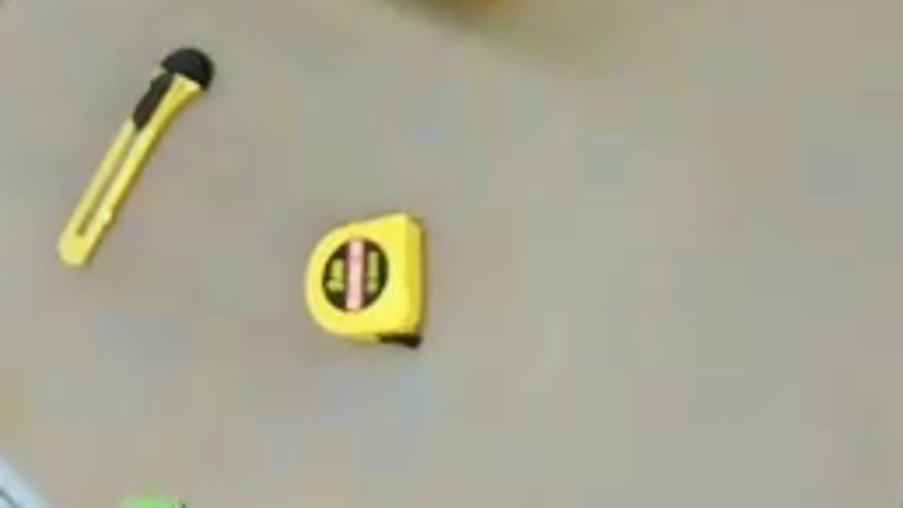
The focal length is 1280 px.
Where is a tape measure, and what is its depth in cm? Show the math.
Pixel: (362, 282)
Edge pixels: (364, 222), (364, 338)
Size in pixels = 338 - 222 = 116 px
True size: about 5.9 cm
Distance = focal length * true size / size in pixels = 1280 * 5.9 / 116 = 65.1 cm
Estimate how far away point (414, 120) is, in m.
0.68
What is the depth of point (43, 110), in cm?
75.5
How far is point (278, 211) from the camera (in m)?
0.68
